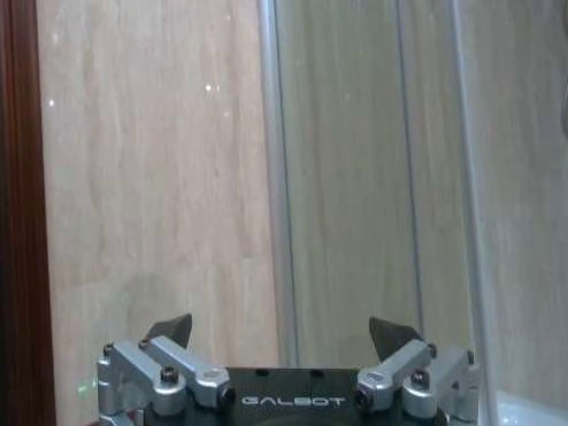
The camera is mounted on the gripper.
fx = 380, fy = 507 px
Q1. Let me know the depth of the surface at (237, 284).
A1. 88.7 centimetres

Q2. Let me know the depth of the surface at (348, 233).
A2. 77.7 centimetres

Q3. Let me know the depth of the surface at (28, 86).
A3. 64.5 centimetres

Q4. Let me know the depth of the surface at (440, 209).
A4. 62.9 centimetres

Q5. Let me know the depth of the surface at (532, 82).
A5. 123.9 centimetres

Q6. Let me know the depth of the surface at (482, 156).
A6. 133.7 centimetres

